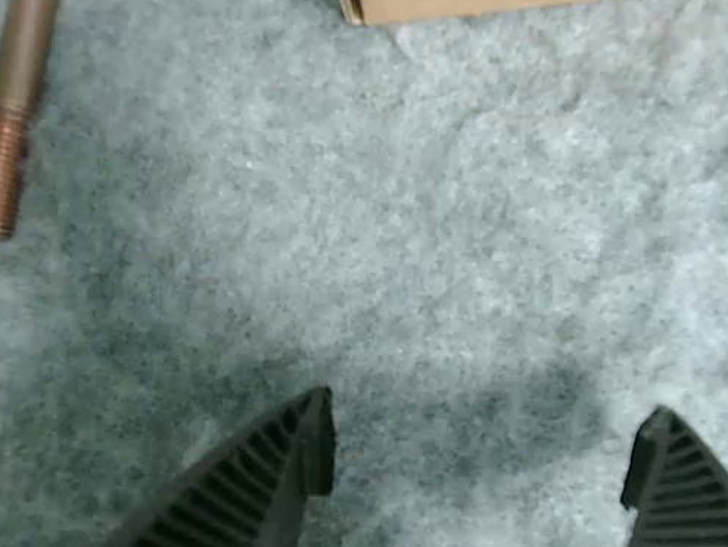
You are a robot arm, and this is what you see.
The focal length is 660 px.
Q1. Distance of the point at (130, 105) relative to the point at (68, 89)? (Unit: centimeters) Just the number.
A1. 1.6

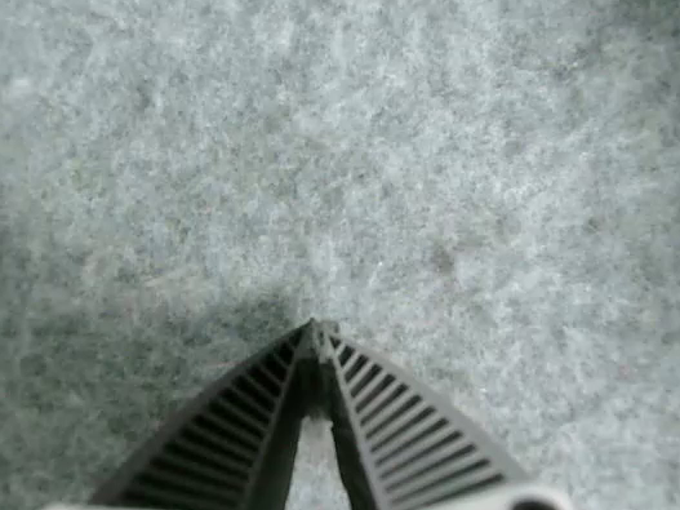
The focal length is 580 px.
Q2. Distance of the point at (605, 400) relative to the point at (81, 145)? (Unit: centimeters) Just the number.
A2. 14.2

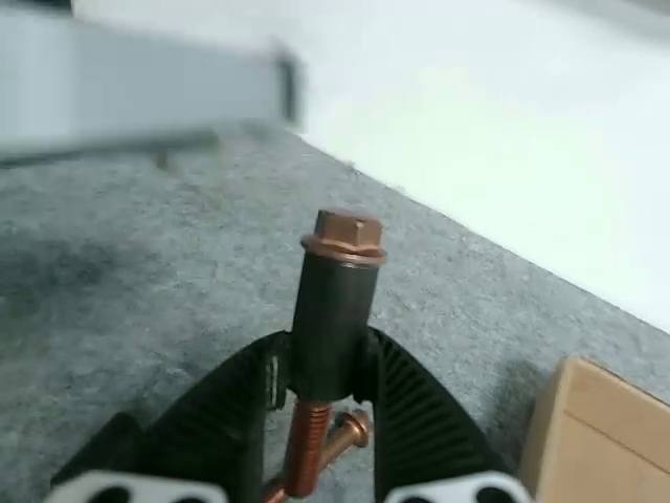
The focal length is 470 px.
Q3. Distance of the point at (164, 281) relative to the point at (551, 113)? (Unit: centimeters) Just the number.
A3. 34.1

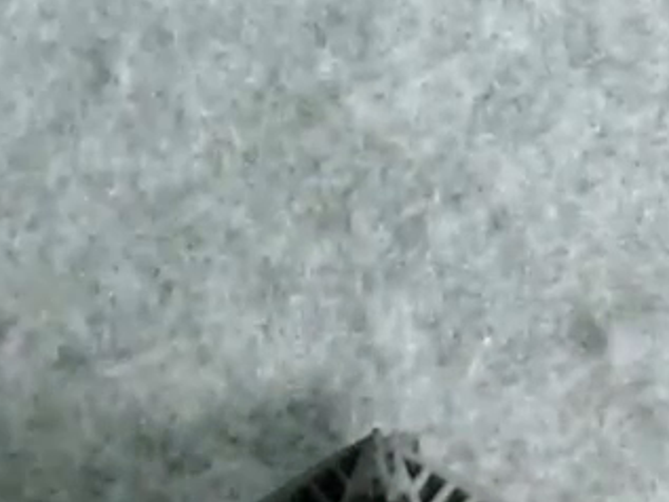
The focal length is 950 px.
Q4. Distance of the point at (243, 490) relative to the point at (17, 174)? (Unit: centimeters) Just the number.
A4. 5.9

